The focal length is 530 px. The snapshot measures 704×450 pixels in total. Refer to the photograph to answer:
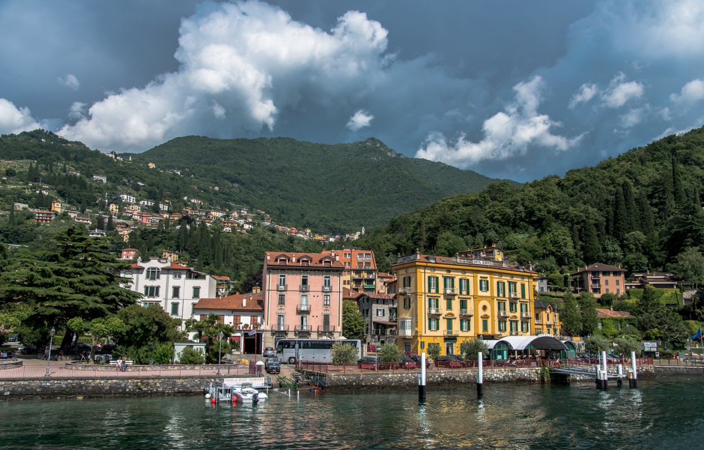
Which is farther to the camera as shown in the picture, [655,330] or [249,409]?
[655,330]

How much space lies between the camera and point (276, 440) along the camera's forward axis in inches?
1022

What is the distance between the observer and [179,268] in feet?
225

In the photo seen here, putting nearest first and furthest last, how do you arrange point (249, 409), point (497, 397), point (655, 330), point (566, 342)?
point (249, 409)
point (497, 397)
point (566, 342)
point (655, 330)

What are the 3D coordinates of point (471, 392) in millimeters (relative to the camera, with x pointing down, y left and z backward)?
(13525, -9644, -42906)

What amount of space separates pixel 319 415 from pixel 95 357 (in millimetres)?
23279

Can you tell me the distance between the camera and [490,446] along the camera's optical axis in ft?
82.2

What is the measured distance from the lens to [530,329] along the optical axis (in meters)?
69.2

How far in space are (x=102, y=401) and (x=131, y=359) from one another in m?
7.90

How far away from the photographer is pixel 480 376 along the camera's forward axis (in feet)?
134

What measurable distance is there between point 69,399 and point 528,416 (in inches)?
1197

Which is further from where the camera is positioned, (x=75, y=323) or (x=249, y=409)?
(x=75, y=323)

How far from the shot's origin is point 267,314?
63.8m

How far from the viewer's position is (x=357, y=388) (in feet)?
142

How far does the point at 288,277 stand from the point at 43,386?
32.2 m

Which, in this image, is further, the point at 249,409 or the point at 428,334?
the point at 428,334

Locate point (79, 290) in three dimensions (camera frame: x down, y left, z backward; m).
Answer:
(5.94, 24.62, -48.03)

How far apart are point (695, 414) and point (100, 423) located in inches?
1418

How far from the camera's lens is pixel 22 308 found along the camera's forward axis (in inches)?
1984

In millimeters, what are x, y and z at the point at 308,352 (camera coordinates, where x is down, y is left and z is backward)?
(12456, 4198, -51875)

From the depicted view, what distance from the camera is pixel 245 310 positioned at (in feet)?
213

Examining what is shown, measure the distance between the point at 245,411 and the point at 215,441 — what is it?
805 cm

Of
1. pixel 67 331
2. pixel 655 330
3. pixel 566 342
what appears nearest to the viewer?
pixel 67 331
